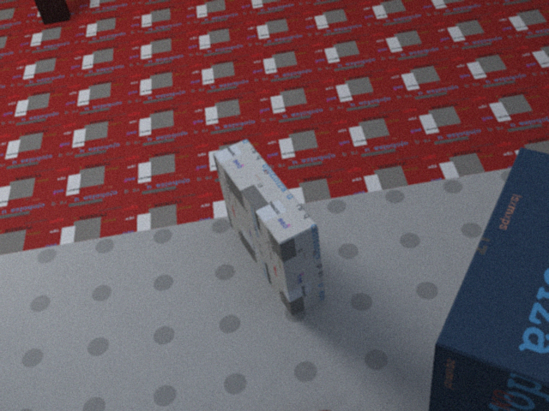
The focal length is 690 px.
Estimate depth: the spot at pixel 232,11.
Options: 95 inches | 208 inches
=> 95 inches
What depth would a depth sensor at the camera report for the spot at pixel 173,133?
Options: 38 inches | 78 inches | 18 inches | 9 inches
=> 78 inches
The spot at pixel 450,367 and the spot at pixel 282,208: how much farther off is the second one?
Options: 14 inches | 7 inches
=> 7 inches
